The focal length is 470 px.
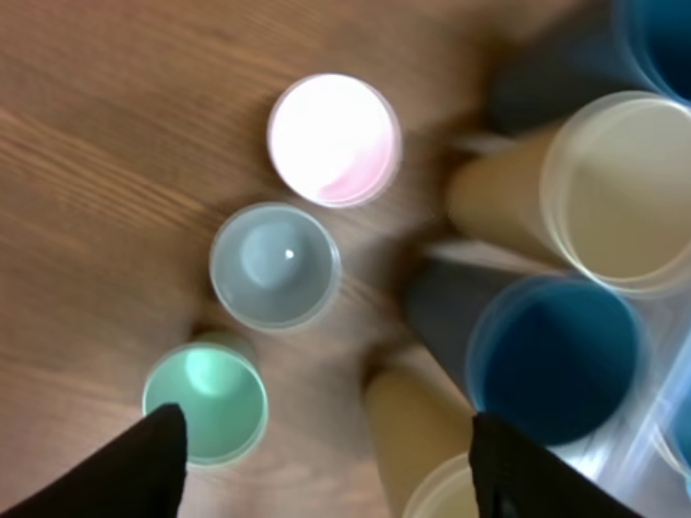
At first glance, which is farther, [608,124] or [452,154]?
[452,154]

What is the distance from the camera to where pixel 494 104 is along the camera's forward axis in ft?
1.197

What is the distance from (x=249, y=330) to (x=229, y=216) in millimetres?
91

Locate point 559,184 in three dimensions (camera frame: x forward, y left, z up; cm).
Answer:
(21.9, -9.9, 3.4)

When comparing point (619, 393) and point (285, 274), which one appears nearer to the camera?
point (619, 393)

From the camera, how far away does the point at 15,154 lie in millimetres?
329

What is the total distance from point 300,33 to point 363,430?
1.052 feet

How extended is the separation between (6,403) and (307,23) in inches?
14.51

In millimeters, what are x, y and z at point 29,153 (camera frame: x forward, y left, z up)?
(330, 230, 77)

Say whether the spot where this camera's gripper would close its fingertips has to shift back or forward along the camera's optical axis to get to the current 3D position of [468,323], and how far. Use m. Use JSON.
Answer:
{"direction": "forward", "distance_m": 0.145}

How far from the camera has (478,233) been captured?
33.1 centimetres

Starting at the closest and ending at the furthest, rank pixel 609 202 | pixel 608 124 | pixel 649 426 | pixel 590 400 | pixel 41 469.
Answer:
1. pixel 608 124
2. pixel 590 400
3. pixel 609 202
4. pixel 41 469
5. pixel 649 426

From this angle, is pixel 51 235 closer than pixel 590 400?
No

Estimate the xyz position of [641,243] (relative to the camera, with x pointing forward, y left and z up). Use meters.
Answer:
(0.259, -0.162, 0.008)

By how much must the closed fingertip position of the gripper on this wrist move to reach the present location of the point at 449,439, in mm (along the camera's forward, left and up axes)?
(155, -59, -62)

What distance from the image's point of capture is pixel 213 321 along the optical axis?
36.3cm

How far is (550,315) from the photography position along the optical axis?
0.302m

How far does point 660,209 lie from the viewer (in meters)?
0.257

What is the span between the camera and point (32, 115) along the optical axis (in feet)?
1.077

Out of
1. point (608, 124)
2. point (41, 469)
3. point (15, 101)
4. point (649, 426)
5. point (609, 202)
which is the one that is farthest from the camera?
point (649, 426)

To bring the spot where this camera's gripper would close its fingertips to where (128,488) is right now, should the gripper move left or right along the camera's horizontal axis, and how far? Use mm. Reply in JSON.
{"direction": "left", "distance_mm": 29}

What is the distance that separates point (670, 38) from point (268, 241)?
287mm

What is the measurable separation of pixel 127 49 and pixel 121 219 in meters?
0.123

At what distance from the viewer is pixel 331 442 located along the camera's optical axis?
389mm

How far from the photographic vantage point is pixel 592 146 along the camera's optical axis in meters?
0.239

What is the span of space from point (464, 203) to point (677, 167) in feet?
0.427

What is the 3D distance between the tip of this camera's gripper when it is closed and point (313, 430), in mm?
311
